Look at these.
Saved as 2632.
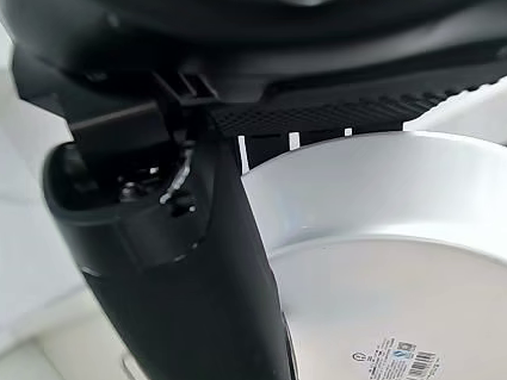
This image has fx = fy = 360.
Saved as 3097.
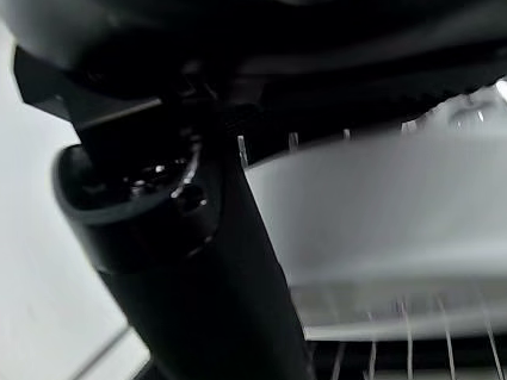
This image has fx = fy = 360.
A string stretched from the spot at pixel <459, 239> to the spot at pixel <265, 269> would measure 13.7 cm.
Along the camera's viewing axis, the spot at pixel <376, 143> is 15.6 cm out.
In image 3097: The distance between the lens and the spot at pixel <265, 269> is 7.3 cm.
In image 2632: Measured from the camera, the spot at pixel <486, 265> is 11.2 cm away.
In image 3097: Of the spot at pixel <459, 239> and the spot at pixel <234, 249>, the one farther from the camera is the spot at pixel <459, 239>.
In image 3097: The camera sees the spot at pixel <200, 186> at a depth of 6.2 cm.
